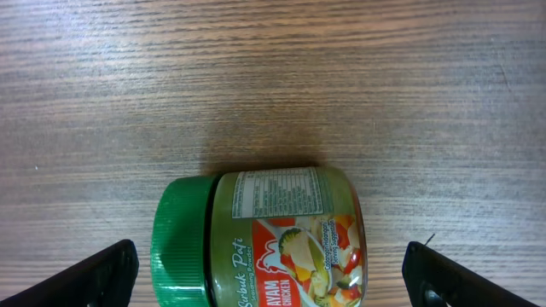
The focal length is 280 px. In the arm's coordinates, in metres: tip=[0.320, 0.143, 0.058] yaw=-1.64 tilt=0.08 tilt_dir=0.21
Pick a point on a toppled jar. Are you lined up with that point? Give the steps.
Toppled jar: at (258, 241)
Spot straight below the gripper: (270, 246)
Offset right in the image ≈ -0.004 m
Offset up in the image ≈ 0.000 m
Image right, in the arm's axes = (cos(yaw), sin(yaw)) = (cos(-1.64), sin(-1.64)) = (-0.069, -0.998)
Image up, in the arm's axes = (-sin(yaw), cos(yaw)) = (0.998, -0.069)
Move = offset right * image right + offset up * image up = -0.004 * (-0.069, -0.998) + 0.000 * (0.998, -0.069) = (0.000, 0.004) m
Goal = tip + move = (0.320, 0.143) + (0.000, 0.004) = (0.320, 0.147) m
Distance to move = sqrt(0.000^2 + 0.004^2) = 0.004 m
Lined up (within 0.02 m)? 0.004 < 0.02, so yes
